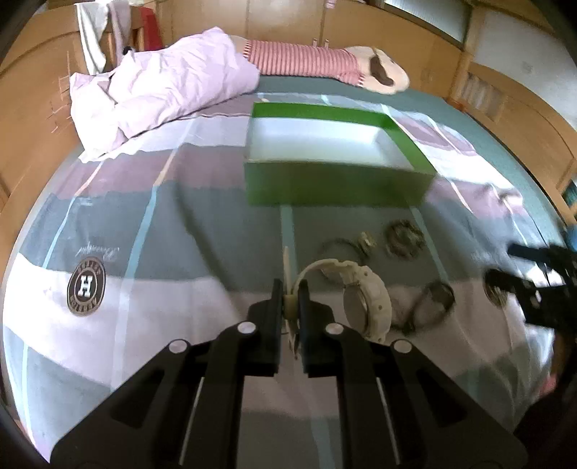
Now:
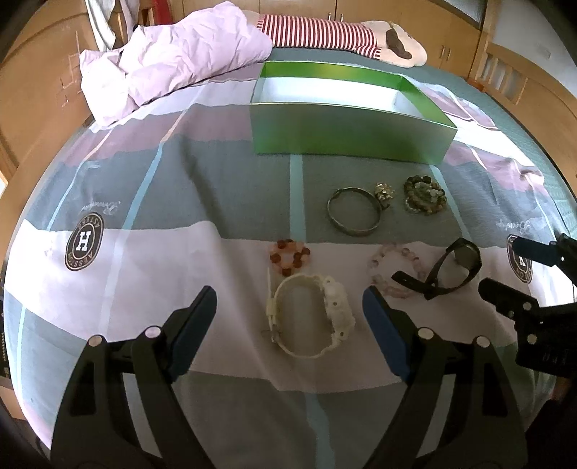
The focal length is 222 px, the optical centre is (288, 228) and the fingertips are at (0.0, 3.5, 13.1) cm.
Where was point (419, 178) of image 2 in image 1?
[400, 223]
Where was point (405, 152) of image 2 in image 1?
[388, 196]
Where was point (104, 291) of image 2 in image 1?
[114, 338]
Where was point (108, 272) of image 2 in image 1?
[116, 320]
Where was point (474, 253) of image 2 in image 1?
[448, 294]
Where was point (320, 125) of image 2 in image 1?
[310, 179]
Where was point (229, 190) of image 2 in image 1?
[225, 242]
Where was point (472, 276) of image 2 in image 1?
[447, 312]
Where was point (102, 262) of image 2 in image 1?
[108, 310]
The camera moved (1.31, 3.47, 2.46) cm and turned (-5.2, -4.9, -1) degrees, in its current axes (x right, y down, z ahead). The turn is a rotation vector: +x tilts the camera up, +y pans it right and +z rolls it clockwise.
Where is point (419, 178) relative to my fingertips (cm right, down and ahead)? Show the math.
Match in image 1: (400, 223)
Lens distortion: too large to triangulate
Estimated depth ≈ 24.4 cm
Right of the camera ≈ 16.7 cm
Down from the camera ≈ -6.5 cm
From the fingertips = (right, down, depth) - fingertips = (16.7, -6.5, 24.4) - (0.0, 3.5, 13.1) = (16.7, -10.0, 11.3) cm
Between the fingers? no
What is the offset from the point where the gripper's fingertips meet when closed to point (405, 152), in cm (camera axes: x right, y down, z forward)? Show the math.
Match in image 1: (388, 196)
Lens distortion: too large to triangulate
Estimated depth ≈ 25.5 cm
Right of the camera ≈ 15.7 cm
Down from the camera ≈ -10.3 cm
From the fingertips = (right, down, depth) - fingertips = (15.7, -10.3, 25.5) - (0.0, 3.5, 13.1) = (15.7, -13.8, 12.4) cm
Between the fingers? no
